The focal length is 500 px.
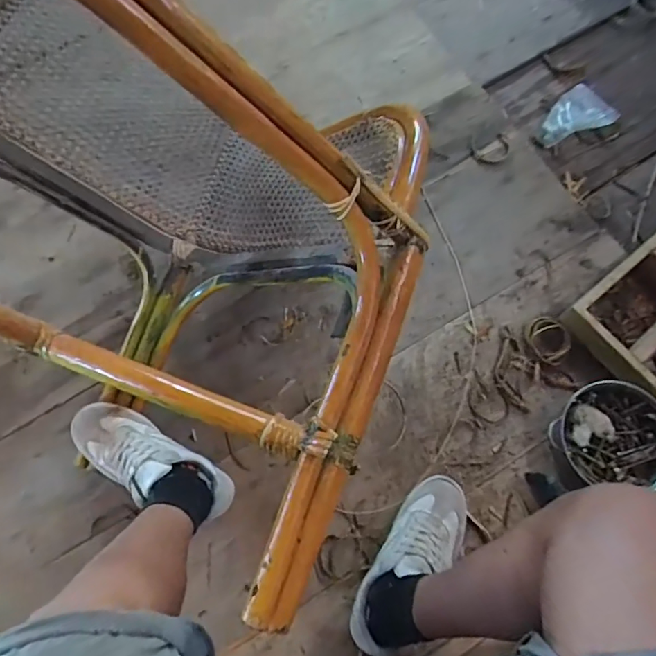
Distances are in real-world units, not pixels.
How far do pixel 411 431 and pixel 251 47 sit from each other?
0.798m

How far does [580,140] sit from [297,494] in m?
0.957

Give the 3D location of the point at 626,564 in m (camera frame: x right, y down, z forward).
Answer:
(0.244, 0.193, 0.409)

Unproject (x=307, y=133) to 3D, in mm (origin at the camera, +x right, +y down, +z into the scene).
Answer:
(-17, -158, 402)

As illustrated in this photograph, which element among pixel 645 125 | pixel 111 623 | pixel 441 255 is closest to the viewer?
pixel 111 623

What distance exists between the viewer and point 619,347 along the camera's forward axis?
79.1 centimetres

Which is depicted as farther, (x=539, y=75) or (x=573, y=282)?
(x=539, y=75)

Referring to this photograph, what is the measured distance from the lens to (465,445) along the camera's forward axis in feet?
2.650

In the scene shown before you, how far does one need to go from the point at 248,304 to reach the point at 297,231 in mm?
219

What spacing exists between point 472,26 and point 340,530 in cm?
105.3

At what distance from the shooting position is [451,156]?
3.128 feet

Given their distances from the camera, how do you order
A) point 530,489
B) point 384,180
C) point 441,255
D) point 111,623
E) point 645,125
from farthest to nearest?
point 645,125
point 441,255
point 530,489
point 384,180
point 111,623

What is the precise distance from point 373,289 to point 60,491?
64.4 centimetres

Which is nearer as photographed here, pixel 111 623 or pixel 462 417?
pixel 111 623

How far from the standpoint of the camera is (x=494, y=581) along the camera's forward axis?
496mm

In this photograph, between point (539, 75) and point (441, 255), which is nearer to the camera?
point (441, 255)

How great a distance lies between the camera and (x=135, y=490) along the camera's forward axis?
691mm

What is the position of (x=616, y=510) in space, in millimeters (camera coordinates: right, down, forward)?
(242, 153, 418)

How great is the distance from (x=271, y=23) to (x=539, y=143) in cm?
59.5

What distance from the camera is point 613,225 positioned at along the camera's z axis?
937 mm

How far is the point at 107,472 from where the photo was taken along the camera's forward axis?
2.394 ft

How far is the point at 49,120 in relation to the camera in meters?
0.682

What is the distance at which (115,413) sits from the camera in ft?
2.432
